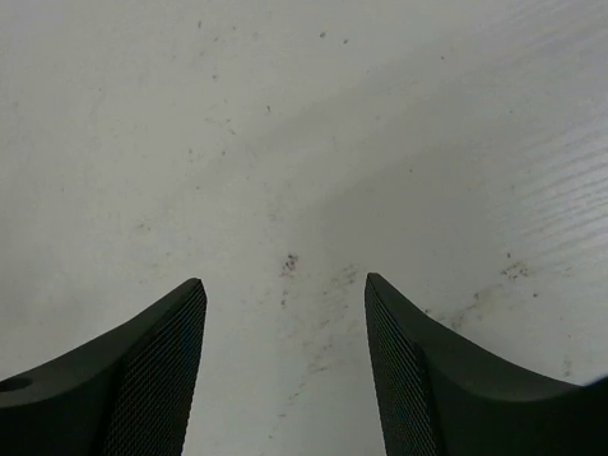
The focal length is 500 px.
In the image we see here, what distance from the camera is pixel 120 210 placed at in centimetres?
31.3

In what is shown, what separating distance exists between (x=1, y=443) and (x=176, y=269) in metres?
0.226

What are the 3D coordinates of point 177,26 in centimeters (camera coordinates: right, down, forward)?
(-7.8, -12.4, 30.5)

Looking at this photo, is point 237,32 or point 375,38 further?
point 237,32

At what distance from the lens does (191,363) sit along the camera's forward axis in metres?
0.132

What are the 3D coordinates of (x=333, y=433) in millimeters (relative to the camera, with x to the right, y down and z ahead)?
(12, 84, 204)

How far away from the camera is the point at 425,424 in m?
0.081

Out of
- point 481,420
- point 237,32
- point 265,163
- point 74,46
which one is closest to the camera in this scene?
point 481,420

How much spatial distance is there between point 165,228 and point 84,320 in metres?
0.092

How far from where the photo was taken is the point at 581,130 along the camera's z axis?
16.5 cm

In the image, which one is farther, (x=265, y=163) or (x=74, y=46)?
(x=74, y=46)

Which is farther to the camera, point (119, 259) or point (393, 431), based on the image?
point (119, 259)

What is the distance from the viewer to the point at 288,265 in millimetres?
229

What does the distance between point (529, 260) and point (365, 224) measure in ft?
0.215

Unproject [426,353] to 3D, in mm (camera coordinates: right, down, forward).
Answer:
(22, 22, 89)

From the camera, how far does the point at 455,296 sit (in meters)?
0.183

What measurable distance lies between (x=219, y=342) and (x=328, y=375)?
0.065 meters

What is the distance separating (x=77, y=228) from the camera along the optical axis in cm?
34.0

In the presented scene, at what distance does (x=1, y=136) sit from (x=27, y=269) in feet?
0.464

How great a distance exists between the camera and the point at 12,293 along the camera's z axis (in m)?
0.384

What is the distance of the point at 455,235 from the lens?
0.186 metres

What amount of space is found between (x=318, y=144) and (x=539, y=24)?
10.0 cm

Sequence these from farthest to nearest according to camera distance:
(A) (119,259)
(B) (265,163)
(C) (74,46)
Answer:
(C) (74,46)
(A) (119,259)
(B) (265,163)
